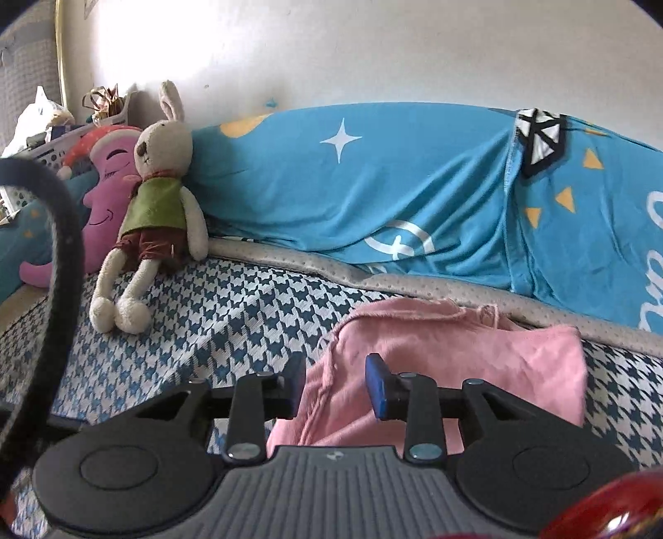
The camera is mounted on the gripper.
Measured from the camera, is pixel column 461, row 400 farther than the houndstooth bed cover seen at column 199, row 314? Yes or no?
no
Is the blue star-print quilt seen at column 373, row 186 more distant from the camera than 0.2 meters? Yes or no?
yes
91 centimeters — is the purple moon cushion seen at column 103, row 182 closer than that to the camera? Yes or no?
yes
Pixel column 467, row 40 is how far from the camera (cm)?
23.9 centimeters
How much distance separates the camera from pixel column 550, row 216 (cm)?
21.5 centimeters
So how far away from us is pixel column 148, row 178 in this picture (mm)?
379 millimeters
